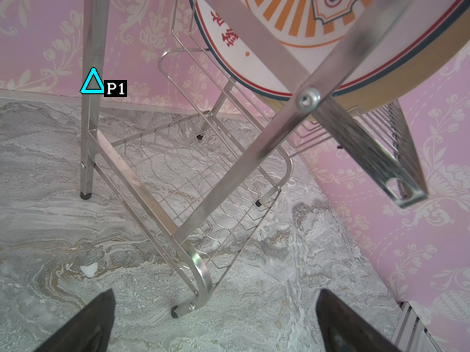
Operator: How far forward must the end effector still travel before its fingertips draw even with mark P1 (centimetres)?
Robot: 15.4 centimetres
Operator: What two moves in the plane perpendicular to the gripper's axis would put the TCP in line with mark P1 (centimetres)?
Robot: 11.6 centimetres left, then 7.9 centimetres up
